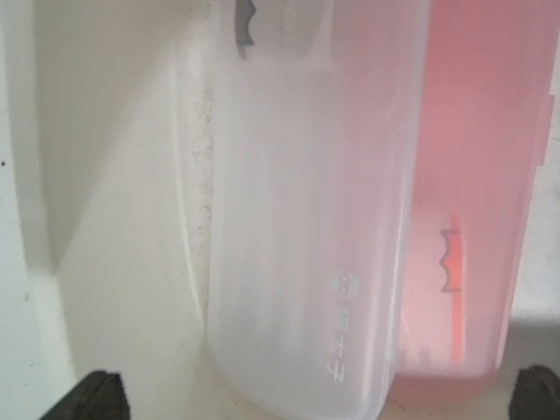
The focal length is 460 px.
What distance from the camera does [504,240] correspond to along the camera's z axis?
18.1cm

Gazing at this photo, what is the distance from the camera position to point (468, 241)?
18.2cm

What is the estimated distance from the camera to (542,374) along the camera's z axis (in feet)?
0.294

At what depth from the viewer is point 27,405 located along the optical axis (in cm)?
24.4

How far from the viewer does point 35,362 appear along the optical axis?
23.7 cm

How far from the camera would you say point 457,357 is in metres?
0.196

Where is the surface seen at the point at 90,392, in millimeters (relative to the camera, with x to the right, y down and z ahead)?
(-34, 30, 94)

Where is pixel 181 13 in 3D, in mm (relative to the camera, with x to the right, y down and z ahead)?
(-40, -76, 182)

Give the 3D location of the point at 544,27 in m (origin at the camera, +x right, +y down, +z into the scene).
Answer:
(0.097, -0.062, 0.152)

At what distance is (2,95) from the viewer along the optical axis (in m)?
0.202

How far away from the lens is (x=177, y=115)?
0.194 meters

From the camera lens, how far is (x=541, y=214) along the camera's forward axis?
7.17 inches
